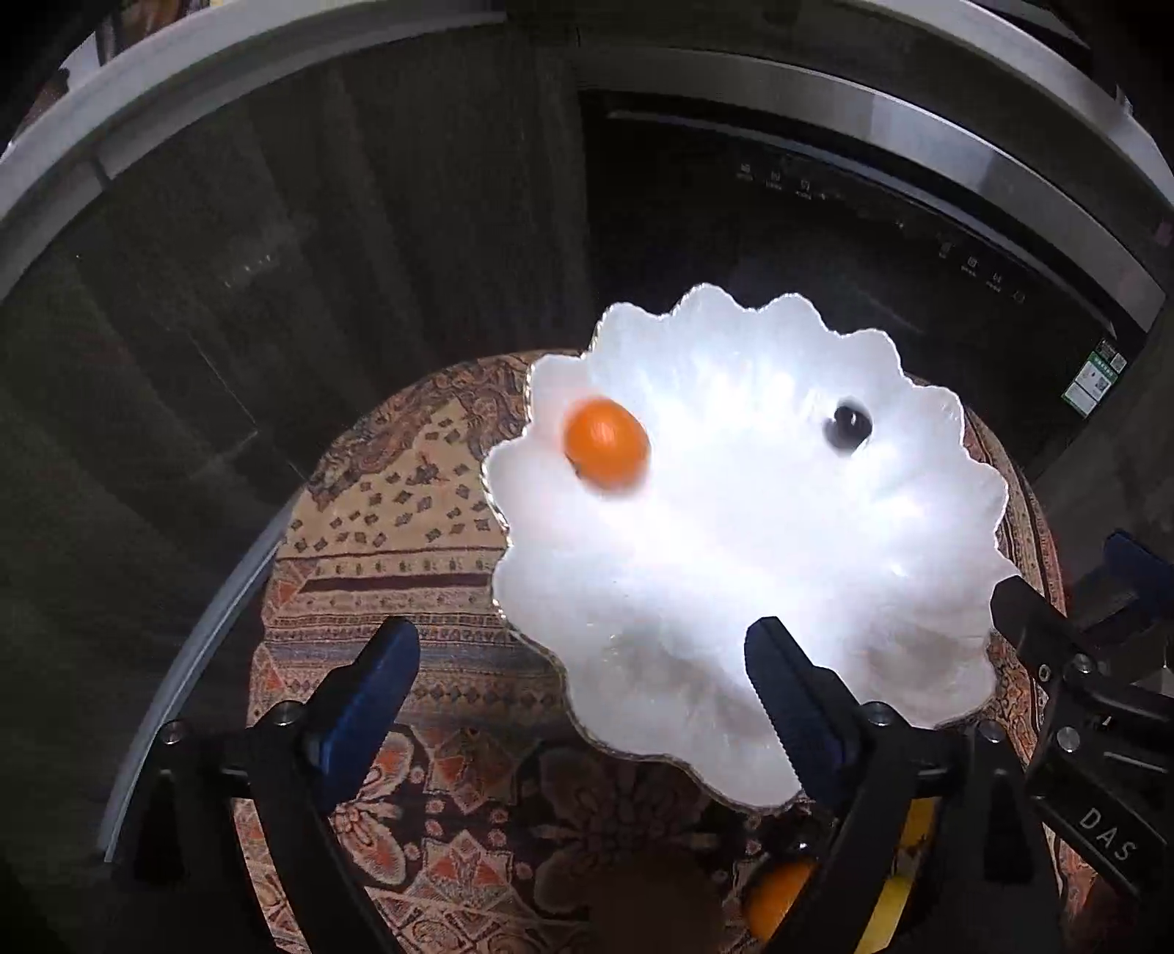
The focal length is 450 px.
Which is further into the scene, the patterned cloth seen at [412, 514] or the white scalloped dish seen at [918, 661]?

patterned cloth

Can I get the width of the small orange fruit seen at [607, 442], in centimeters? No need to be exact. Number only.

5

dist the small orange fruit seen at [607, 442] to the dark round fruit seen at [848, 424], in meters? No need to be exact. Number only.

0.16

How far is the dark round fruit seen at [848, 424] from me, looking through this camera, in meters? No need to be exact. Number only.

0.25

